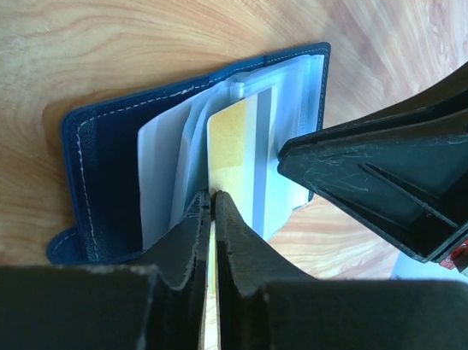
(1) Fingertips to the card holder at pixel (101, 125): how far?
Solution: 2.2 in
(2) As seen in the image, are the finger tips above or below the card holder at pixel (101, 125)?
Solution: below
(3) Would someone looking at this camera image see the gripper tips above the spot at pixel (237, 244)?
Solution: yes
